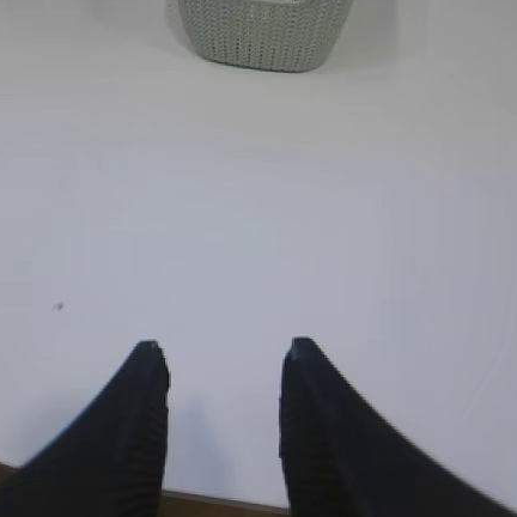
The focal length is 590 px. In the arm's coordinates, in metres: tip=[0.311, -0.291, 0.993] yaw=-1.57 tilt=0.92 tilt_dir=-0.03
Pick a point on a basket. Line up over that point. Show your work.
Basket: at (238, 29)
Where the gripper would land: (197, 477)
Error right in the picture ≈ 0.029 m
Error up in the picture ≈ 0.334 m
Picture right, in the arm's axes = (cos(yaw), sin(yaw)) = (cos(-1.57), sin(-1.57)) = (0.001, -1.000)
Picture up, in the arm's axes = (-sin(yaw), cos(yaw)) = (1.000, 0.001)
Move = error right * picture right + error up * picture up = 0.029 * (0.001, -1.000) + 0.334 * (1.000, 0.001) = (0.334, -0.029) m
New position = tip + move = (0.311, -0.291) + (0.334, -0.029) = (0.645, -0.320) m
Distance to move = sqrt(0.334^2 + (-0.029)^2) = 0.335 m
Lined up before the move (within 0.02 m)? 0.335 >= 0.02, so no
